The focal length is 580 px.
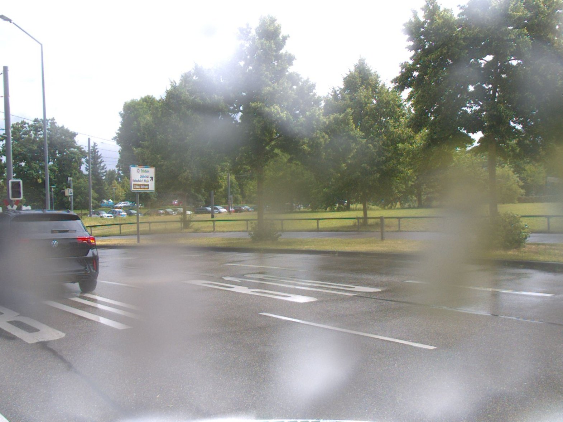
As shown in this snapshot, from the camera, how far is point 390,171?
96.2ft

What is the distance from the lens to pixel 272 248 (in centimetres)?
2117

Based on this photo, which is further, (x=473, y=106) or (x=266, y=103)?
(x=266, y=103)

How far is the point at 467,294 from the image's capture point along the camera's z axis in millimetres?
10004

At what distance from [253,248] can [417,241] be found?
6082mm

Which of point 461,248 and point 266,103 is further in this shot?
point 266,103

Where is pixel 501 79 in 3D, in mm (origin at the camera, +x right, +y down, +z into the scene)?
(6382, -3626, 16854)

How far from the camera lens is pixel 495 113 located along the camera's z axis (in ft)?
53.1

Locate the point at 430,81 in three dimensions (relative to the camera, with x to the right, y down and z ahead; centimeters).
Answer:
(508, -423, 1980)

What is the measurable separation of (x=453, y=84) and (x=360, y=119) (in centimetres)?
1268

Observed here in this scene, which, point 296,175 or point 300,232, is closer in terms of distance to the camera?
point 300,232

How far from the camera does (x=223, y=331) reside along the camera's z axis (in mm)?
7228

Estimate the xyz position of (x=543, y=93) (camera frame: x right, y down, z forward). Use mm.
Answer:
(7204, -3085, 16065)

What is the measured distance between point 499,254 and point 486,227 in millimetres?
1986

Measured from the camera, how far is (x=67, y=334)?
972 centimetres

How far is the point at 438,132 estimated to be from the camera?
17.4m

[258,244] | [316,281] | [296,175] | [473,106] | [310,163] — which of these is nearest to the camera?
[316,281]

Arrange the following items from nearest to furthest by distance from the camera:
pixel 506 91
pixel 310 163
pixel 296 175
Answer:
pixel 506 91 < pixel 310 163 < pixel 296 175

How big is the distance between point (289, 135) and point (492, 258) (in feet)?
35.8

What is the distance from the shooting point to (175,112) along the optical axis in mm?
36154

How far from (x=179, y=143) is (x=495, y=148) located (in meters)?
21.2

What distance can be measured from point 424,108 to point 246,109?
8.20 metres

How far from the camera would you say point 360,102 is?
29555 millimetres
